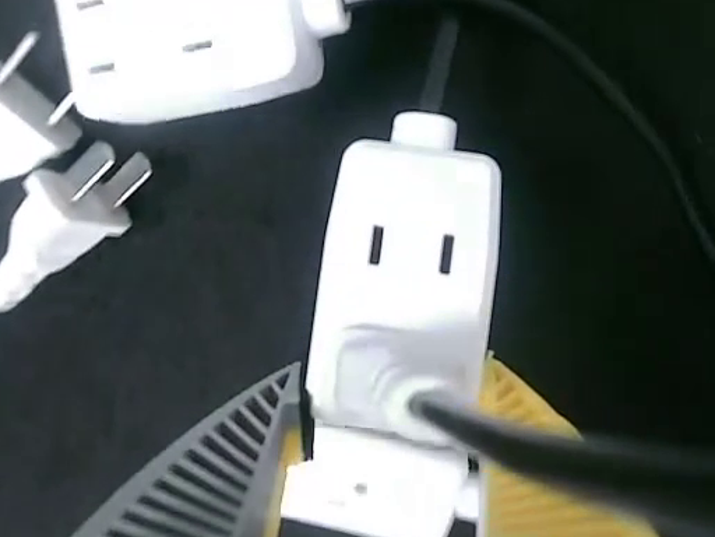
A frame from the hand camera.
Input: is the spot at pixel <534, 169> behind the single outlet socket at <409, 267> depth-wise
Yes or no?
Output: yes
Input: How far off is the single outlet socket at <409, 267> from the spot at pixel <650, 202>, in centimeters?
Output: 7.8 centimeters
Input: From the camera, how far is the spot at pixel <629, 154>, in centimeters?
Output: 15.1 centimeters
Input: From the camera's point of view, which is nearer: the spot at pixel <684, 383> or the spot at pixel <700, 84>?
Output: the spot at pixel <700, 84>
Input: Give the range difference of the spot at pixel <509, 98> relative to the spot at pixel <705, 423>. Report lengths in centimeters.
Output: -2.5 centimeters
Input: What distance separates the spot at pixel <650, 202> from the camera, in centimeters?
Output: 15.4 centimeters
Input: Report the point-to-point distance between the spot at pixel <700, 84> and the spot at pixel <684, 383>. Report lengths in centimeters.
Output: 7.6 centimeters
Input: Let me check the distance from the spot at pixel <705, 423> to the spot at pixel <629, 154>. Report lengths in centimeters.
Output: 7.8 centimeters
